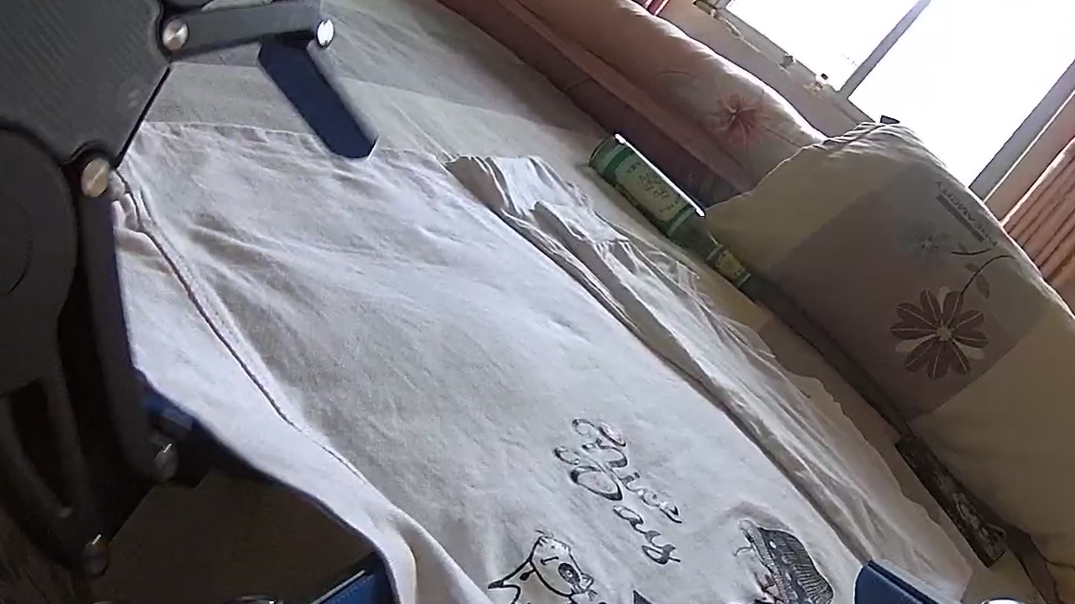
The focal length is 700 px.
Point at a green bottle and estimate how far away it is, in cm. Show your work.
Pixel: (620, 166)
Opposite edges: (599, 144), (747, 280)
Size in the image = sqrt((747 - 599)**2 + (280 - 144)**2) = 201 px
Real size ~ 22.4 cm
Distance from the camera = focal length * real size / size in the image = 700 * 22.4 / 201 = 78.0 cm
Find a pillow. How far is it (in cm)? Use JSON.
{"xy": [884, 249], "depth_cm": 72.9}
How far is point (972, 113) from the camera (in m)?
2.430
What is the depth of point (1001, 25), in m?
2.280
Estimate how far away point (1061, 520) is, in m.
0.655
